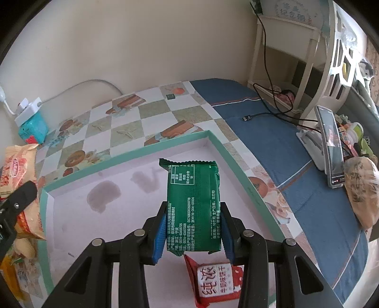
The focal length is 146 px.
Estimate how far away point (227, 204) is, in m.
0.173
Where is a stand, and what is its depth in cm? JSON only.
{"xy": [313, 150], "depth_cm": 23.4}
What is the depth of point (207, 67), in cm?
39.0
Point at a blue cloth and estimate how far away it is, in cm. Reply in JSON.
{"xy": [272, 142], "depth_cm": 24.8}
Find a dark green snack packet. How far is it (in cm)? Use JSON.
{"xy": [193, 203], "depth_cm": 10.5}
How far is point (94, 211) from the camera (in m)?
0.158
